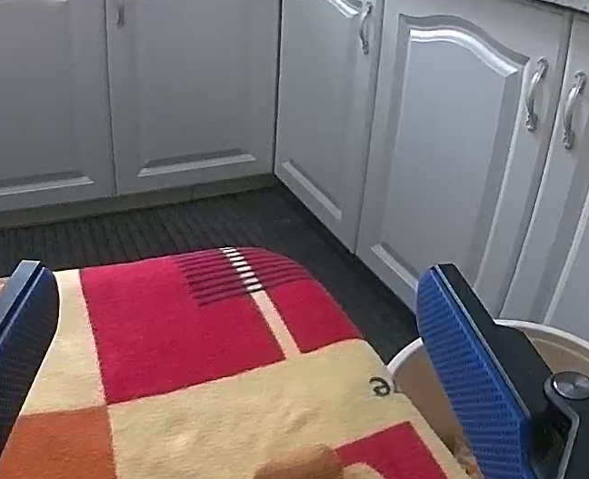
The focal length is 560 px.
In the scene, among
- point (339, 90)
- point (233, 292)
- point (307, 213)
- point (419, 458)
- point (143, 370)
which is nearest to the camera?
point (419, 458)

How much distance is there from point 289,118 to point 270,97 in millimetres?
94

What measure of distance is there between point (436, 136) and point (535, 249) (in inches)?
10.96

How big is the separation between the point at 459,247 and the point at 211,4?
2.748 ft

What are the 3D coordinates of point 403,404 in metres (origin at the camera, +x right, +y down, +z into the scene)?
(0.071, 0.109, 0.349)

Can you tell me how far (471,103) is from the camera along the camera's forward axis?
2.801 feet

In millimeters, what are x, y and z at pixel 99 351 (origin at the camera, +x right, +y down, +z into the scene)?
(-131, 80, 364)

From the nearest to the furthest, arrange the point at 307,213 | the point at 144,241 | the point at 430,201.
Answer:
the point at 430,201 → the point at 144,241 → the point at 307,213

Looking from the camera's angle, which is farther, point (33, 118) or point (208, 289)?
point (33, 118)

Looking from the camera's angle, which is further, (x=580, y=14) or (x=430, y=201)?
(x=430, y=201)

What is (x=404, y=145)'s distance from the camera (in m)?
1.044

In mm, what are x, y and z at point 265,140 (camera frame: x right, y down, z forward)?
(-80, -279, 1560)

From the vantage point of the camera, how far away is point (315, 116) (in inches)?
52.25

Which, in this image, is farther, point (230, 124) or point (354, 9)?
point (230, 124)

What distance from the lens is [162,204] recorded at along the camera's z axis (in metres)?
1.516

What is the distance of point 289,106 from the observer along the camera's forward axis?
1.439m

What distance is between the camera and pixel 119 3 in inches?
46.39

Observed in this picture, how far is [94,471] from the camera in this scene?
0.283m

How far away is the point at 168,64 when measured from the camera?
131.6 centimetres

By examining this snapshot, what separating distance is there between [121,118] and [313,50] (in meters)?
0.510

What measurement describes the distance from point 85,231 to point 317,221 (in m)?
0.616

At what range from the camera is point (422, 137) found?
3.250 feet

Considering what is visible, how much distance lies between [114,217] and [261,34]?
2.057 ft
